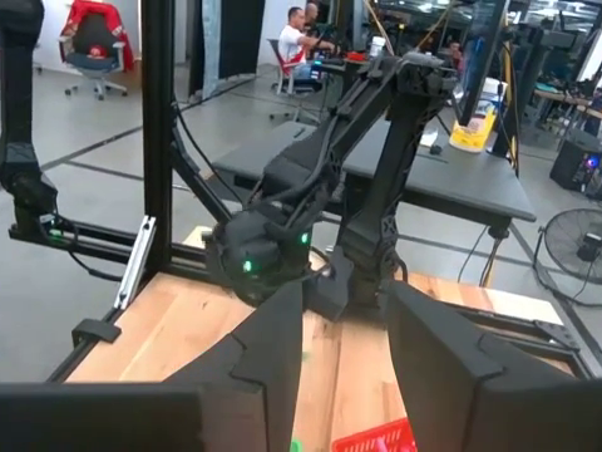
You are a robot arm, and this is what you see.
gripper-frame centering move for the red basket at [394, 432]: 8.7 cm to the right, 32.0 cm down
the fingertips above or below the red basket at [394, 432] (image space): above
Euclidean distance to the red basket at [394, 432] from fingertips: 41.6 cm
